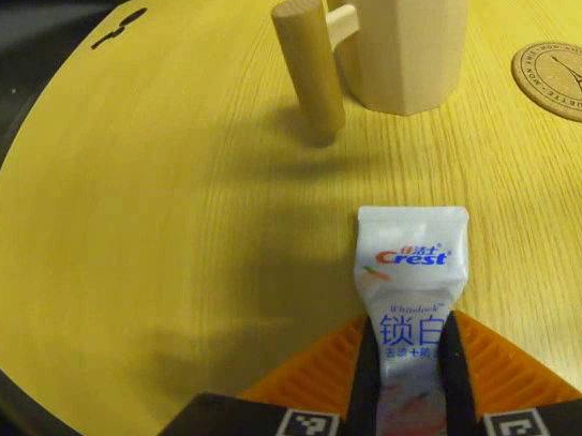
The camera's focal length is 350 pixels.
From where the camera sits, does the coaster at (571,80) lie nearer than the cup at (398,38)? Yes or no?

No

Which of point (424,404) and point (326,223) is at the greater distance from the camera?

point (326,223)

How far away from the viewer does the toothpaste tube at (411,290) sit, in millimeters?

129

Along the viewing direction, how far away is the desk at (158,214), in millimeters?

223

